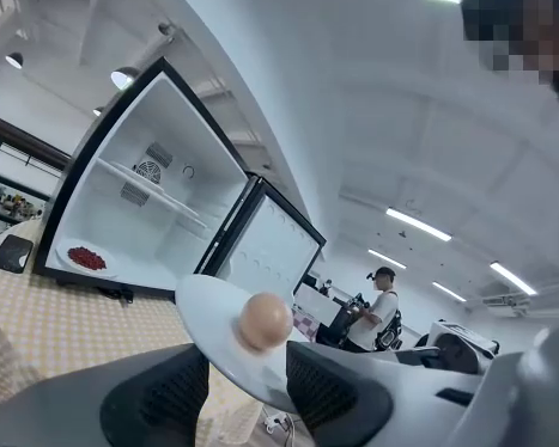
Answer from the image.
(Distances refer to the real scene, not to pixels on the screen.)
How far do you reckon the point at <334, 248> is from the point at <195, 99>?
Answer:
It's about 6196mm.
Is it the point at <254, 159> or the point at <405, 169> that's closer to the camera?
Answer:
The point at <405, 169> is closest.
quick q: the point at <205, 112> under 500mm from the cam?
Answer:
yep
